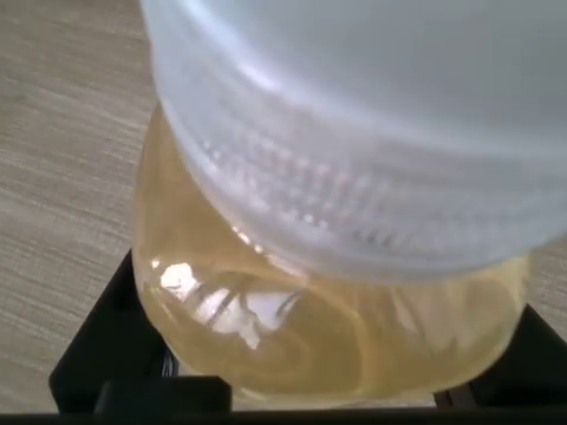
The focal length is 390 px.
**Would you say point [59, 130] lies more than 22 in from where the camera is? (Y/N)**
N.

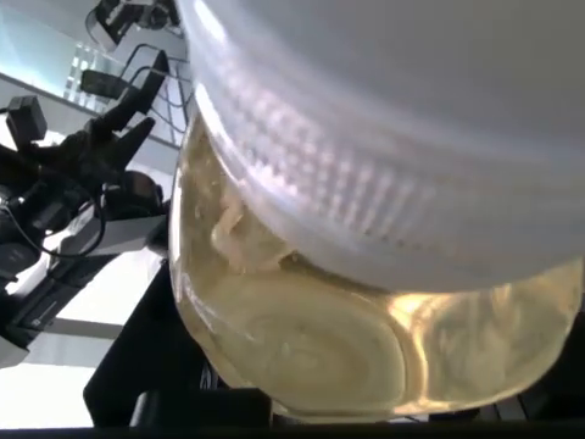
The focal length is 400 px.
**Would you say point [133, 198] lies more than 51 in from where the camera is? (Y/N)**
N.

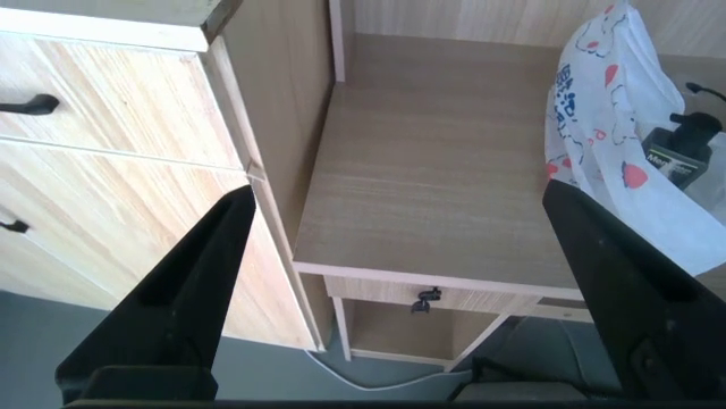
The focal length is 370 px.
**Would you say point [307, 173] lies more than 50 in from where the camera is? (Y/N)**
N.

